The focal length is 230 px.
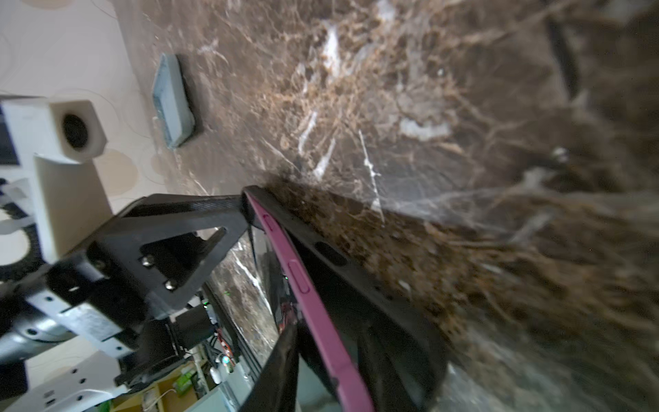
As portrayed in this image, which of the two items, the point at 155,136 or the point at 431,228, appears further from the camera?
the point at 155,136

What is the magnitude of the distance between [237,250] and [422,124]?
0.235 metres

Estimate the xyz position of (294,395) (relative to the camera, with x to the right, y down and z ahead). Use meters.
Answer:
(-0.012, 0.064, 0.082)

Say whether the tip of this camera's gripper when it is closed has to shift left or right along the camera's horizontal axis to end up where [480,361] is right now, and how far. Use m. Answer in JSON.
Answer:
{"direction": "right", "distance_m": 0.052}

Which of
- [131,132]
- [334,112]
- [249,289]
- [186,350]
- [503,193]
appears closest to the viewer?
[503,193]

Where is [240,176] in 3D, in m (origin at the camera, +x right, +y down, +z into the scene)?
(-0.073, -0.021, 0.190)

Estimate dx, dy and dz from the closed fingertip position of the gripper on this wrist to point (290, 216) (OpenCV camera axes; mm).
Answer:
(-21, -44, 39)

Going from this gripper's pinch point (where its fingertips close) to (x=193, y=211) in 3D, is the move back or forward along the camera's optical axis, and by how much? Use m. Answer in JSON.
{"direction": "forward", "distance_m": 0.060}

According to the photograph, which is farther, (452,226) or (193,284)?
(193,284)

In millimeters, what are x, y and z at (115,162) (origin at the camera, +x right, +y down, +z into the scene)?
(-490, -90, 528)

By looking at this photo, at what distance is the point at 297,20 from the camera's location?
0.097 m

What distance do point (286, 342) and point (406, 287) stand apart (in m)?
0.049

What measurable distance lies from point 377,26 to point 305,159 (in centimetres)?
6.2

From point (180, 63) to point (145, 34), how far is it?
0.472 ft

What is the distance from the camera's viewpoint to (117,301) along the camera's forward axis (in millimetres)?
138

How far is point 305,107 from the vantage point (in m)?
0.109

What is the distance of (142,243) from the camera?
13.9 centimetres

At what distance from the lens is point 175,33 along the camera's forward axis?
0.709 feet

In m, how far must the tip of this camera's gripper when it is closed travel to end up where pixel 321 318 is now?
0.027

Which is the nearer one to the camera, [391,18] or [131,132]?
[391,18]

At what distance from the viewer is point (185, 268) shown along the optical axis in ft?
0.545

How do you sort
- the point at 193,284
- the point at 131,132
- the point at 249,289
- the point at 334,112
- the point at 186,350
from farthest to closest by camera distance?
1. the point at 131,132
2. the point at 186,350
3. the point at 249,289
4. the point at 193,284
5. the point at 334,112

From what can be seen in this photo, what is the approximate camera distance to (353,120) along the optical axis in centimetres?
9.0

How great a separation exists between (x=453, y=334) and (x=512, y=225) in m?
0.044

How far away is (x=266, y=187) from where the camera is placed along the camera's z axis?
0.528 ft

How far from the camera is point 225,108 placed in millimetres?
176

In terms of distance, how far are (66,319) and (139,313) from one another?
0.032 metres
